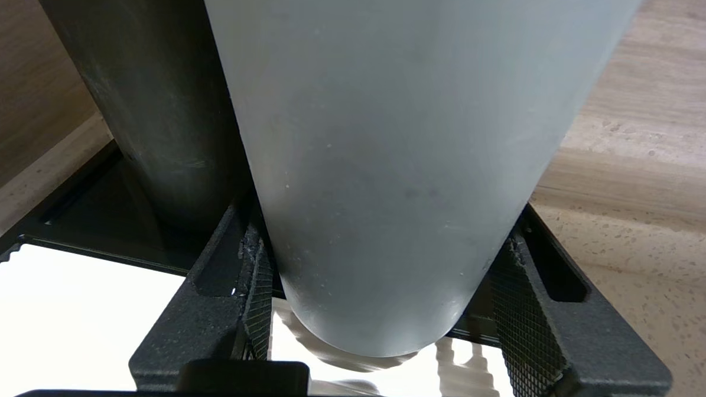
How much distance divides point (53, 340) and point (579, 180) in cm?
25.1

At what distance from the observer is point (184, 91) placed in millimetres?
114

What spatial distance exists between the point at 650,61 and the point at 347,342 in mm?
181

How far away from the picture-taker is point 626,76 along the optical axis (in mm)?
178

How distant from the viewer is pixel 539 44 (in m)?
0.049

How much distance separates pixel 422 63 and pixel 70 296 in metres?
0.149

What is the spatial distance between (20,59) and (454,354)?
260 mm

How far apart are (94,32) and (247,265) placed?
0.248 ft

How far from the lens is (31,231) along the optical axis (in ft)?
0.504

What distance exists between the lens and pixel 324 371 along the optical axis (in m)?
0.123

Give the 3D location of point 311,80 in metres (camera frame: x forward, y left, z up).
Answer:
(0.055, 0.006, 0.017)

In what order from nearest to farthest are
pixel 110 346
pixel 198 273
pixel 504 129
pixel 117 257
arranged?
pixel 504 129, pixel 198 273, pixel 110 346, pixel 117 257

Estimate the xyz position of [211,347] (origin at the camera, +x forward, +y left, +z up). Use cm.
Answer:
(7.2, 2.7, -2.8)

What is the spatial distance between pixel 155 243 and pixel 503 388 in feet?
0.459

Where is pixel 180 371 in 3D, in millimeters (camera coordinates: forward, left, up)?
(64, 29, -29)

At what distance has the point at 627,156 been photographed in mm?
202

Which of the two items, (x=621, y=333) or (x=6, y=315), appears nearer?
(x=621, y=333)

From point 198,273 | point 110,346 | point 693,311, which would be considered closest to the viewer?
point 198,273

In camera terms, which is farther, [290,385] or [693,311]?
[693,311]

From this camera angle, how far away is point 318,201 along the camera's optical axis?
0.072 meters

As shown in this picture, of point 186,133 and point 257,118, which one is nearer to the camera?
point 257,118

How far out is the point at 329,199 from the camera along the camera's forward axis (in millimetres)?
70

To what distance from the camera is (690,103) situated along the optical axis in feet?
0.592
